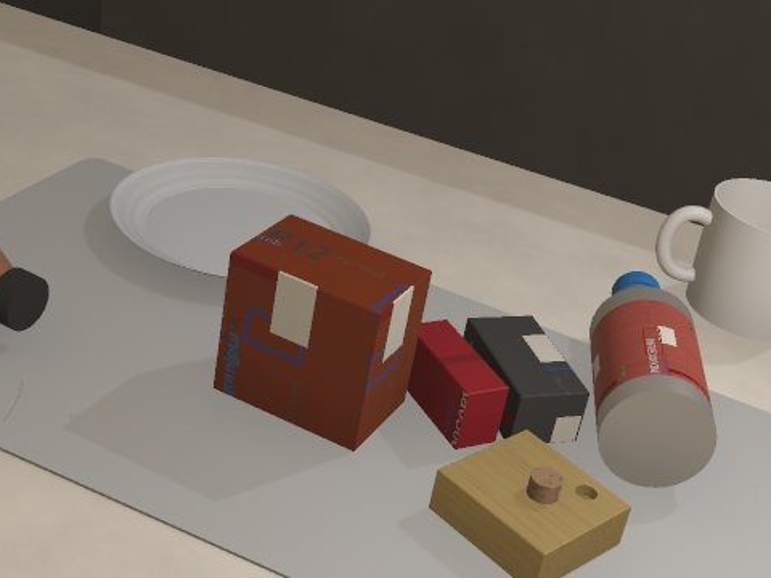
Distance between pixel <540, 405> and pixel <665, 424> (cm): 6.6 centimetres
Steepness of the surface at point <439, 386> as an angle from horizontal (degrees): 90°
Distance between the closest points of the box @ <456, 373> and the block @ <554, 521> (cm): 2.0 centimetres
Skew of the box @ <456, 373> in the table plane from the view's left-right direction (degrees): 63°
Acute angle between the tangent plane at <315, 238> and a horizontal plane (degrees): 0°
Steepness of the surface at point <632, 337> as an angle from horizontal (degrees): 33°
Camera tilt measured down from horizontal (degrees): 30°
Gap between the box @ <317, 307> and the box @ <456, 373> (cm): 0.6 centimetres
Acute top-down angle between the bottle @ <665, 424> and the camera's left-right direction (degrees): 84°
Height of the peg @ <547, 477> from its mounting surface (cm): 1.0 centimetres
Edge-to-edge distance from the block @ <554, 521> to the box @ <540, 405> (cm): 1.5 centimetres
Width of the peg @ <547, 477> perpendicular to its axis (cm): 1.6 centimetres
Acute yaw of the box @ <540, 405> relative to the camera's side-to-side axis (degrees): 71°
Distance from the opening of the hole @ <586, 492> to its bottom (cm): 0.6 centimetres
